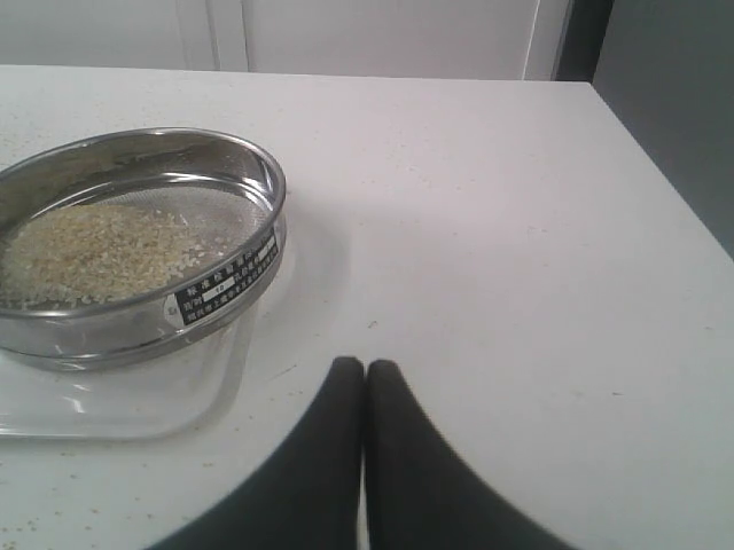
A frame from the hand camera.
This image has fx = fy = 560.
[request] The spot at (696, 313) — depth?
1: 19 cm
2: 37 cm
3: 72 cm
[reply] 2
[request] What's the distance to the spot at (150, 29) from the camera position?
1: 23 cm
2: 78 cm
3: 42 cm
4: 12 cm
[reply] 2
[request] From this vantage point, how far off is the spot at (111, 105)?
1: 17 cm
2: 61 cm
3: 40 cm
4: 26 cm
[reply] 2
[request] Depth estimate for the spot at (243, 401), please.
1: 55 cm
2: 17 cm
3: 31 cm
4: 97 cm
[reply] 3
[request] How much larger is the depth of the spot at (254, 195) than that of the spot at (661, 345)?
1: 17 cm
2: 9 cm
3: 5 cm
4: 3 cm
[reply] 2
[request] What's the camera's distance to the spot at (117, 42)?
1: 117 cm
2: 79 cm
3: 36 cm
4: 53 cm
[reply] 2
[request] Distance from the spot at (696, 313) to the spot at (150, 29)?
1: 22 cm
2: 135 cm
3: 40 cm
4: 73 cm
[reply] 4
